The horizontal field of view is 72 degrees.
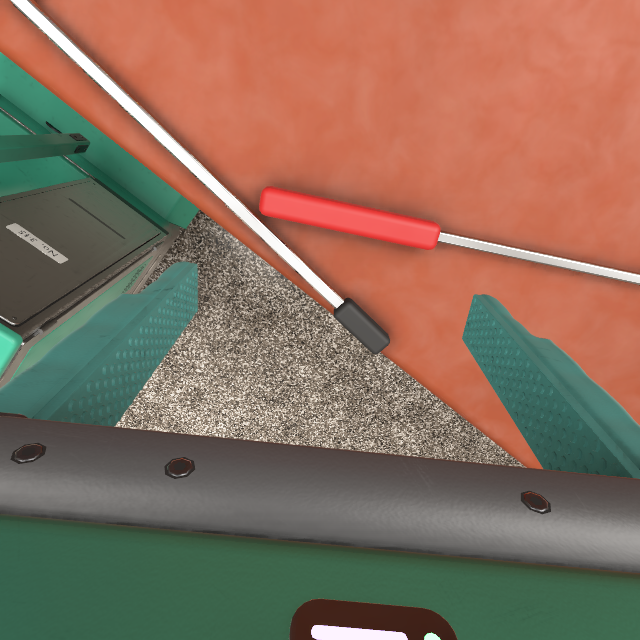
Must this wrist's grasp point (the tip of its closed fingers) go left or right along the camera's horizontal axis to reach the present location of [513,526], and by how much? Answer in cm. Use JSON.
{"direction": "right", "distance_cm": 2.3}

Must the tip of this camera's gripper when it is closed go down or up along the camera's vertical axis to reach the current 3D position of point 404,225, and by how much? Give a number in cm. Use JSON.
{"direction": "up", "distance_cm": 8.3}

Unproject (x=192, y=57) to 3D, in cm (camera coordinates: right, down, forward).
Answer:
(-11.4, -23.5, 39.0)

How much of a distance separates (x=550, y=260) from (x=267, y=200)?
0.960 feet

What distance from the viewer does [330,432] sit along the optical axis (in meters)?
1.487

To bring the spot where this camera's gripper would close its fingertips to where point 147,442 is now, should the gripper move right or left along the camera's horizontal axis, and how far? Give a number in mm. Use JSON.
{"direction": "left", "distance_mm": 36}

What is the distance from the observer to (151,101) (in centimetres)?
40.5

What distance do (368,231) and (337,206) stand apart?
1.52 inches

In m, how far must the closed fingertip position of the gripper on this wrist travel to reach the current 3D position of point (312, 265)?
0.262

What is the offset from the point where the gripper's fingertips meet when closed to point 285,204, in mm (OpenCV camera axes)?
(-40, -102, 209)

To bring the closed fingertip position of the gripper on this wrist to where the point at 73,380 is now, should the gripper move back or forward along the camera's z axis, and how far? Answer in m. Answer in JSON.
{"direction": "back", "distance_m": 0.100}

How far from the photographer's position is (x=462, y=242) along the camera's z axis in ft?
1.447

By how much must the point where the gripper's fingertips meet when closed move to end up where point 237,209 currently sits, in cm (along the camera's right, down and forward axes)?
(-8.8, -10.1, 22.3)

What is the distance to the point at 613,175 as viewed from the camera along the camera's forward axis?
0.422 meters

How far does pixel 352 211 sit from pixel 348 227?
0.051ft

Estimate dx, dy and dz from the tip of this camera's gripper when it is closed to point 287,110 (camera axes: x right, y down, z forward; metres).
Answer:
(-0.037, -0.186, 0.198)

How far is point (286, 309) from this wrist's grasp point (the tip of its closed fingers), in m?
1.106

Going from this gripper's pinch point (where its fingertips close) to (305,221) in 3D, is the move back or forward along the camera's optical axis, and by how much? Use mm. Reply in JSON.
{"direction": "forward", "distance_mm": 216}

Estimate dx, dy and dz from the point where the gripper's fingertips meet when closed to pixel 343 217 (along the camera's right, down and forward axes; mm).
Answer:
(16, -90, 212)

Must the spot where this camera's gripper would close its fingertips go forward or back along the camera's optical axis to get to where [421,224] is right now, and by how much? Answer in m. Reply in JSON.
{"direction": "forward", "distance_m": 0.215}
